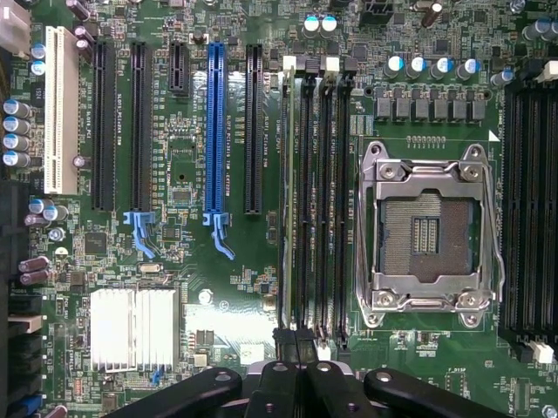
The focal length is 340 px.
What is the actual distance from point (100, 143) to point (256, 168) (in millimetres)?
86

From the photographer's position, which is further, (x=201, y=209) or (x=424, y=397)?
(x=201, y=209)

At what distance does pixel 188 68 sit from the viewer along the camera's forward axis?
0.619ft

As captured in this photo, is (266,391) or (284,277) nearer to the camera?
(266,391)

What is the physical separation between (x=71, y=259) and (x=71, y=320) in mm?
34

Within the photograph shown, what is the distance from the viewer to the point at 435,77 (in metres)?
0.190

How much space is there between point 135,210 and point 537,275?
8.89 inches

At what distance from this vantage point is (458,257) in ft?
0.622

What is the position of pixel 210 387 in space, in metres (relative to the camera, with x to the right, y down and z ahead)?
(-0.017, 0.045, 0.087)

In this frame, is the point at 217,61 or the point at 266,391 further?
the point at 217,61

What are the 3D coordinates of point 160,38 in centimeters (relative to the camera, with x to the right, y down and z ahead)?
(-6.5, -9.7, 18.9)

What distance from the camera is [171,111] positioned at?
19.0cm

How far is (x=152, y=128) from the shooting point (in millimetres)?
190

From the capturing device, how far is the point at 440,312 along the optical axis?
192mm

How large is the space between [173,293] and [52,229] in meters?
0.076

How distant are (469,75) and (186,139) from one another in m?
0.159

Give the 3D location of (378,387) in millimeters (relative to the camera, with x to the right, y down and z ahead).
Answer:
(27, 46, 90)

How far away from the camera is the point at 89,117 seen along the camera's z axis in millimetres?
189

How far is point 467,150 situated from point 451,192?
0.092ft

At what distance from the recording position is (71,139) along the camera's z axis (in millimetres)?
182

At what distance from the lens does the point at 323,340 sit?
0.187m
